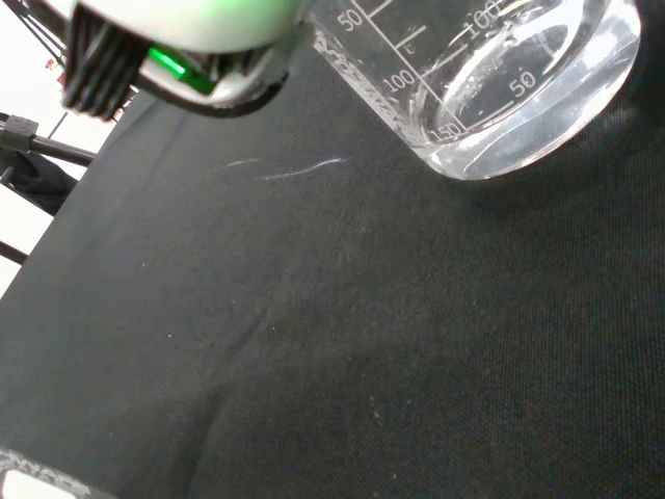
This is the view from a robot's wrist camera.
How far back from the lens is the spot at pixel (25,140) (centimetres)? No need to be exact. Leave out the unit. 71
Which of the spot at pixel (378,87) and the spot at pixel (138,97) is at the front, depth-wise? spot at pixel (378,87)
Please report the distance between the lens and the spot at pixel (510,187). (in centimetres) No need to be exact. Leave out the unit. 16
Between the spot at pixel (37,287) and the spot at pixel (400,135), which is at greater depth? spot at pixel (37,287)
At what distance from the camera does the spot at pixel (63,300) appear (centimetres)? No need to be exact. Leave out the unit. 42
distance the spot at pixel (400,135) and the spot at pixel (138,97)
(in centimetres) No need to be exact. Leave out the unit. 64
